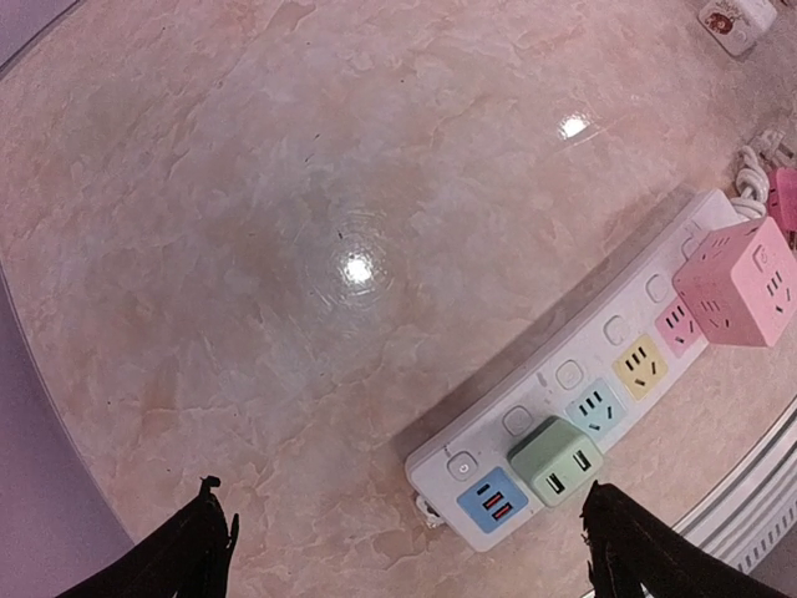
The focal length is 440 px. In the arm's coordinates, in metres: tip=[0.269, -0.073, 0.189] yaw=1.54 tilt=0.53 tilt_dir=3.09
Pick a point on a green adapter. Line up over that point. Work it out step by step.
Green adapter: pixel (557, 457)
Spot straight below the gripper: (400, 401)
Offset right in the image ≈ 0.078 m
Offset up in the image ≈ -0.021 m
Image right, in the arm's axes = (cos(yaw), sin(yaw)) = (cos(1.54), sin(1.54)) = (0.031, 1.000)
Image up, in the arm's axes = (-sin(yaw), cos(yaw)) = (-1.000, 0.031)
Move = offset right × image right + offset up × image up = 0.078 × (0.031, 1.000) + (-0.021) × (-1.000, 0.031) = (0.023, 0.077) m
Target = tip + move = (0.269, -0.073) + (0.023, 0.077) = (0.292, 0.004) m
Length of the move = √(0.023² + 0.077²) = 0.080 m
Lined up before the move (within 0.02 m)? 0.080 ≥ 0.02, so no
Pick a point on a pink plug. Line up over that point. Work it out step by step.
Pink plug: pixel (737, 280)
Spot straight below the gripper: (400, 401)
Offset right in the image ≈ 0.188 m
Offset up in the image ≈ 0.065 m
Image right, in the arm's axes = (cos(yaw), sin(yaw)) = (cos(1.54), sin(1.54)) = (0.031, 1.000)
Image up, in the arm's axes = (-sin(yaw), cos(yaw)) = (-1.000, 0.031)
Move = offset right × image right + offset up × image up = 0.188 × (0.031, 1.000) + 0.065 × (-1.000, 0.031) = (-0.059, 0.190) m
Target = tip + move = (0.269, -0.073) + (-0.059, 0.190) = (0.210, 0.117) m
Length of the move = √((-0.059)² + 0.190²) = 0.199 m
Lined up before the move (within 0.02 m)? 0.199 ≥ 0.02, so no
